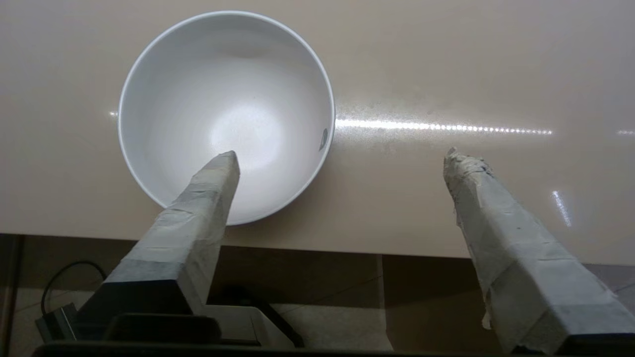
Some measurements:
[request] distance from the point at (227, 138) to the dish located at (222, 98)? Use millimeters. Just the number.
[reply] 26
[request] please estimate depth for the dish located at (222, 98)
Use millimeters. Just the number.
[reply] 209
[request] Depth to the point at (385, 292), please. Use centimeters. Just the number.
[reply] 108.1
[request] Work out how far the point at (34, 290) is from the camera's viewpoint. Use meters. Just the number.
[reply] 1.150
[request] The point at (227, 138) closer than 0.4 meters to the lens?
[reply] yes
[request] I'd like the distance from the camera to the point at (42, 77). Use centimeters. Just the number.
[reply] 23.1
